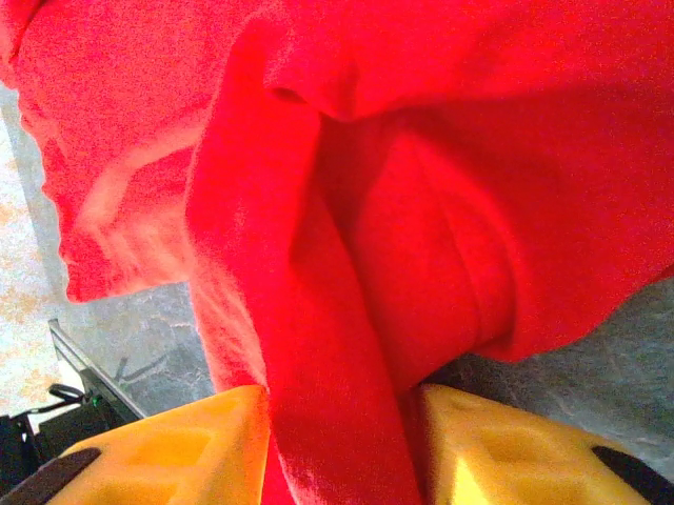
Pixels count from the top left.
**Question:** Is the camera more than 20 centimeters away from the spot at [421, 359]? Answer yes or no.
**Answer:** no

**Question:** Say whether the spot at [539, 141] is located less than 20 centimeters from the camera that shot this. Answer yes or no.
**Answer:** yes

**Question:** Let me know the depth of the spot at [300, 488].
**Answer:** The spot at [300, 488] is at a depth of 8.4 centimeters.

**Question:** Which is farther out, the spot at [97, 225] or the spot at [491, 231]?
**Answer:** Seen from the camera, of the spot at [97, 225] and the spot at [491, 231] the further one is the spot at [97, 225].

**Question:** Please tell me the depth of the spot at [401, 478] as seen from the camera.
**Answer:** The spot at [401, 478] lies at roughly 8.2 centimeters from the camera.

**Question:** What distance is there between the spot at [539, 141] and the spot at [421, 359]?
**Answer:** The spot at [539, 141] and the spot at [421, 359] sit about 5.4 centimeters from each other.

